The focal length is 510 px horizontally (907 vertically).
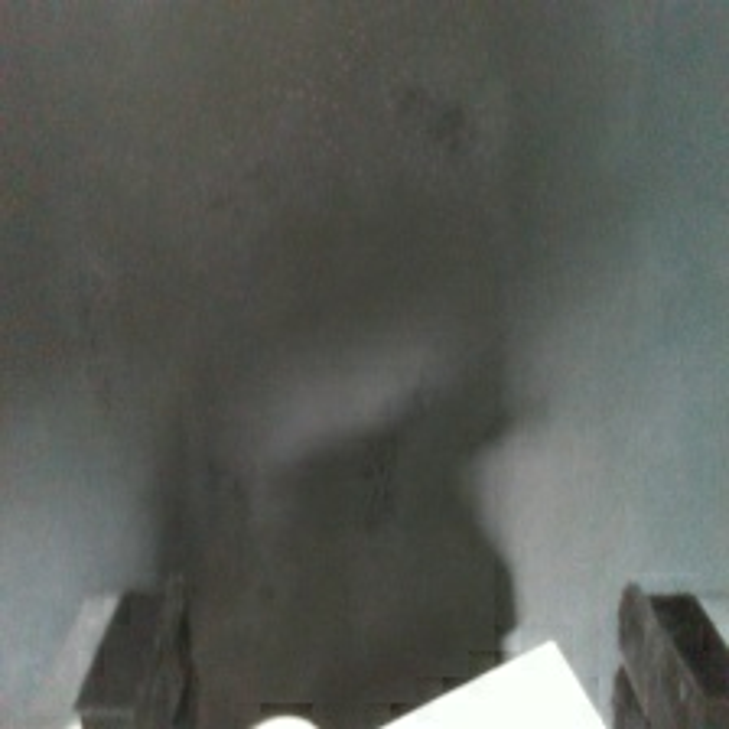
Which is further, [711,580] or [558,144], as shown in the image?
[711,580]

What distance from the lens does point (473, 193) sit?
98 mm

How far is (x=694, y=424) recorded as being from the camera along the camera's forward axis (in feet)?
0.379

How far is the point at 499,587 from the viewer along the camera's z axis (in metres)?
0.109

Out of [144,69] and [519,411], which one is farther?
[519,411]

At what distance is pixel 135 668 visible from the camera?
0.070 meters

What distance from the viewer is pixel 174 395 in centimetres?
9.0

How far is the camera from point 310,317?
94mm

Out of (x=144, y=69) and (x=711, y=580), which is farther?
(x=711, y=580)

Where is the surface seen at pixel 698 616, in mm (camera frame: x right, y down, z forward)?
(50, 22, 79)

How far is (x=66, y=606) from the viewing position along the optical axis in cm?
9.0

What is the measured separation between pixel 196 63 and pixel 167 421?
0.114ft

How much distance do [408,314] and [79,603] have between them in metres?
0.066

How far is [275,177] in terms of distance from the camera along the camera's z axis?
9.0 cm

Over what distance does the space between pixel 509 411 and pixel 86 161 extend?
81mm

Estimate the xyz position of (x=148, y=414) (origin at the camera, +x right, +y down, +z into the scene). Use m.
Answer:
(-0.039, 0.005, 0.090)

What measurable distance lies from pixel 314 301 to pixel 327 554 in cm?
2.8

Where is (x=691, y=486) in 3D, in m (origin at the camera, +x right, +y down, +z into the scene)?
(0.073, 0.016, 0.117)

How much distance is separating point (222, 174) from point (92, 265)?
0.075ft

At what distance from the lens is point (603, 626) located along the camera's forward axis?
0.116 m
